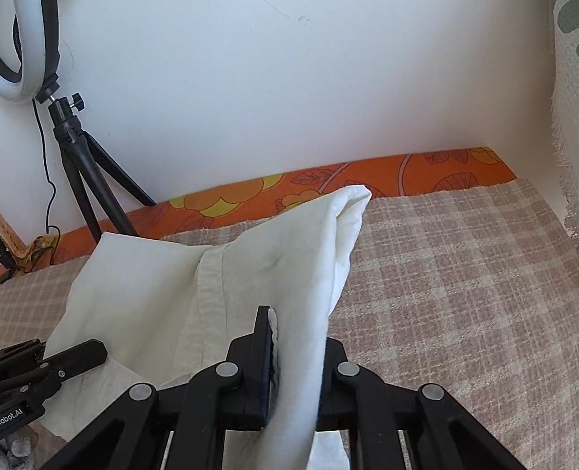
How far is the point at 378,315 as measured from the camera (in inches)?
6.87

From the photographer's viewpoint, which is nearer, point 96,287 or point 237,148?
point 96,287

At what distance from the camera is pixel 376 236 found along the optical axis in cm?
22.1

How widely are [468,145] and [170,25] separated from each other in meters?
0.337

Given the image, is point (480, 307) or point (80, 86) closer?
point (480, 307)

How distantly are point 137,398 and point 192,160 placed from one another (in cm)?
27.9

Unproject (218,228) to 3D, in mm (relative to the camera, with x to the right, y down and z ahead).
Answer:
(-71, -7, 276)

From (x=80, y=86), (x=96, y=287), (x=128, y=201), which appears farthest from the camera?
(x=128, y=201)

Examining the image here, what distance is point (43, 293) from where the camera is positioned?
28.0cm

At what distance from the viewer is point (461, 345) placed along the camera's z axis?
143 mm

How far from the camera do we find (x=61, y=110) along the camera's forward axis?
0.595ft

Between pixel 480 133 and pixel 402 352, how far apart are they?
0.865 feet

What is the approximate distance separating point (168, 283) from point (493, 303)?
0.745 feet

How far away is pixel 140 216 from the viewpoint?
337mm

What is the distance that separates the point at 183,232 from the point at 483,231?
288mm

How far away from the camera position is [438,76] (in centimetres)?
21.5

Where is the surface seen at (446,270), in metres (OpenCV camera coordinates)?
(0.117, 0.025, 0.184)

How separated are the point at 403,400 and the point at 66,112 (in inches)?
12.88

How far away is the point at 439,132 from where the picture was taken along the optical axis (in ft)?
0.851

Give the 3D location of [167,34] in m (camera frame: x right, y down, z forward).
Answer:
(-0.110, -0.187, 0.189)

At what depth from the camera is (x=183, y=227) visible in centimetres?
29.5

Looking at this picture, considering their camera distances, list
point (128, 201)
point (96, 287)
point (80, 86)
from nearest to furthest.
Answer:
point (96, 287), point (80, 86), point (128, 201)
